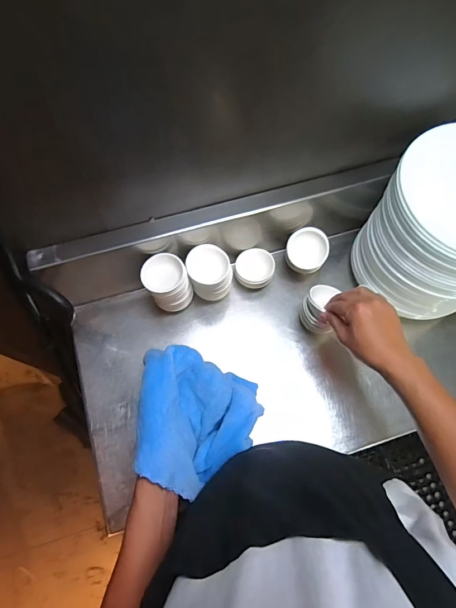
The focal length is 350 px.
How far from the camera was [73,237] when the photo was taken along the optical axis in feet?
1.918

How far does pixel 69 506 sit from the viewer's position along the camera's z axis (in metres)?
1.194

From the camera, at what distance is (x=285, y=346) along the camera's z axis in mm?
718

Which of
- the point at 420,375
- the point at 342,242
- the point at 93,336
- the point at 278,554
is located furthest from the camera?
the point at 342,242

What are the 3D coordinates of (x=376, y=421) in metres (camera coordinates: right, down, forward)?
(0.252, 0.202, 0.589)

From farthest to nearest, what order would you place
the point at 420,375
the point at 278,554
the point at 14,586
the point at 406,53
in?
the point at 14,586 > the point at 406,53 > the point at 420,375 > the point at 278,554

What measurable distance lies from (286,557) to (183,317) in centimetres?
45.8

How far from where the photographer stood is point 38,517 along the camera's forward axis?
3.780ft

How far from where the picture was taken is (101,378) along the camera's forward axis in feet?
1.961

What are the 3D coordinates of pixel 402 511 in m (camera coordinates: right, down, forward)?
(0.160, 0.191, 0.313)

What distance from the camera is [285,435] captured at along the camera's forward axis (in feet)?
2.307

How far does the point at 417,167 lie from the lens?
23.62 inches

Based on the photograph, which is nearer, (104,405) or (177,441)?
(177,441)

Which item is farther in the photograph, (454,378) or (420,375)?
(454,378)

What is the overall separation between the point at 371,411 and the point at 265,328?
0.807 feet

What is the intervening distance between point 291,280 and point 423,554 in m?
0.522

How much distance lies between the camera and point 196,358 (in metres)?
0.490

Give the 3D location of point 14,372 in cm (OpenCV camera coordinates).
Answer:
(-94.0, 30.2, 147.1)

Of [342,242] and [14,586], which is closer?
[342,242]

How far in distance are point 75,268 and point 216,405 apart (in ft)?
1.217

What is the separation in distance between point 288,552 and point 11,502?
4.158 feet

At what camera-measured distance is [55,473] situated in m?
1.197

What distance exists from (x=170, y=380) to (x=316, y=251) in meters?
0.367
